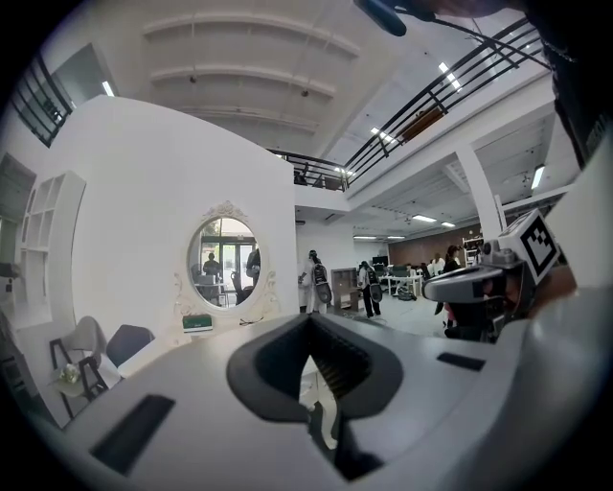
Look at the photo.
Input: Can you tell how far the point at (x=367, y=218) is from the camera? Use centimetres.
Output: About 399.9 cm.
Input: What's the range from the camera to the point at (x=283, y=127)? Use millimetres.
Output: Around 4067 mm.
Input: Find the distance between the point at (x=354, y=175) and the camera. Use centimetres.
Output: 329.9 cm from the camera.
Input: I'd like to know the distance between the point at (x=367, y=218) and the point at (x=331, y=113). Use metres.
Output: Around 3.361 m, point to point.
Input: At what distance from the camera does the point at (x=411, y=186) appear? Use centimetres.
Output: Roughly 235.9 cm from the viewpoint.
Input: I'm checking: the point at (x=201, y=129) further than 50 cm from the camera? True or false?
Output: true
